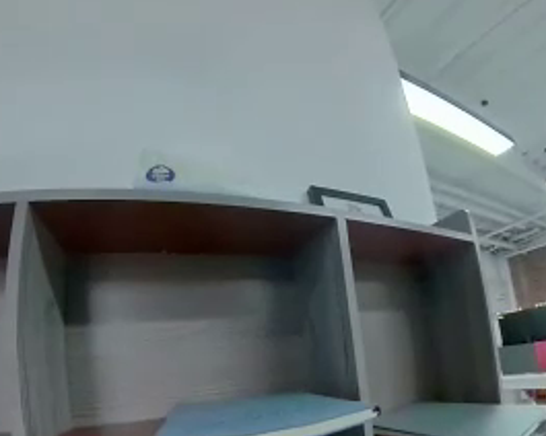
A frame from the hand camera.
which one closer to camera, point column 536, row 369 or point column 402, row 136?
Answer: point column 402, row 136
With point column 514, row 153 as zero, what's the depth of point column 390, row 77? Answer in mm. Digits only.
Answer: -1886
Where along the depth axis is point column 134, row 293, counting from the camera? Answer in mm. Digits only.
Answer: 368
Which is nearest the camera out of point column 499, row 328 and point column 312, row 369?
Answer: point column 312, row 369
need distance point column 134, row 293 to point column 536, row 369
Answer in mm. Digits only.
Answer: 2658
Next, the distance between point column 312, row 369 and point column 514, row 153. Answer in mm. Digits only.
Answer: 3406
